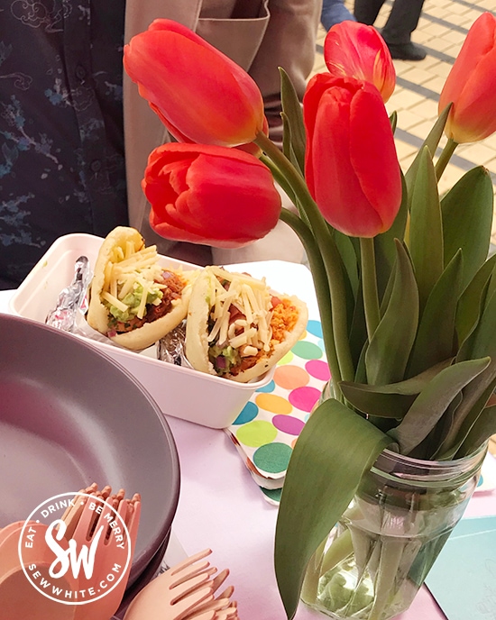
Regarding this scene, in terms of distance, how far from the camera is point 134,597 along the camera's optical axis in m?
0.36

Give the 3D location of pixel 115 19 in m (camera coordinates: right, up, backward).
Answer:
(-0.18, 0.39, -0.95)

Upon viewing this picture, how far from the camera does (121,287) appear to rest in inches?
25.0

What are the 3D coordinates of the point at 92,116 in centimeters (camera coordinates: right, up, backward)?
(-22, 27, -100)

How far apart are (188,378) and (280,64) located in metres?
0.69

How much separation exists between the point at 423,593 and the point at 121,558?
291 millimetres

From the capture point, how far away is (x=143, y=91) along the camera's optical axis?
12.7 inches

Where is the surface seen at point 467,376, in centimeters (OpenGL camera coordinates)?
(11, -3, -34)

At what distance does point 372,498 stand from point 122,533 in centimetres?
16

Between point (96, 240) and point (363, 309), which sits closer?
point (363, 309)

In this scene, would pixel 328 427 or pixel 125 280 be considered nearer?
pixel 328 427

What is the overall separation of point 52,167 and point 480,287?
30.9 inches

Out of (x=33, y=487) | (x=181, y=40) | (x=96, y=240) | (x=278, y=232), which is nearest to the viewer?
(x=181, y=40)

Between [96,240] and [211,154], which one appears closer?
[211,154]

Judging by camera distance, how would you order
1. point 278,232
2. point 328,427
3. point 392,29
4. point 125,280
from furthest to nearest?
1. point 392,29
2. point 278,232
3. point 125,280
4. point 328,427

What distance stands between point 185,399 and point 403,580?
0.24 metres

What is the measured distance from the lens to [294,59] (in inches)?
43.9

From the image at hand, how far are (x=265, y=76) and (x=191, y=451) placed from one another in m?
0.70

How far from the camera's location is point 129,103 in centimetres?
98

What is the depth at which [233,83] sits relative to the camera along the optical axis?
32 centimetres

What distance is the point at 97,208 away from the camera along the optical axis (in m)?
1.08

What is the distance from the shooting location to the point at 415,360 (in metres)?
0.40

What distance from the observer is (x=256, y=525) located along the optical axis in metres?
0.57
